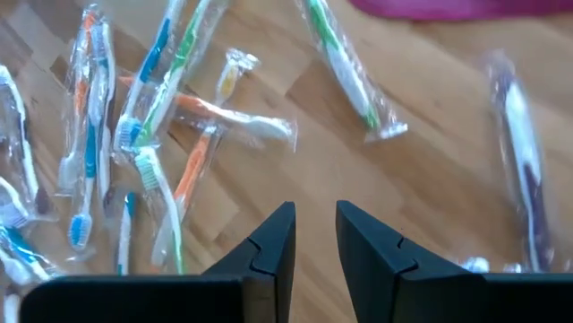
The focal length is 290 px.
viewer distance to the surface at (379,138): 7.7 inches
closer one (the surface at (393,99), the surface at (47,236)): the surface at (393,99)
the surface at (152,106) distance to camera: 9.6 inches
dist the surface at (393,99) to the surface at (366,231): 5.7 inches
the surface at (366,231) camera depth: 3.1 inches
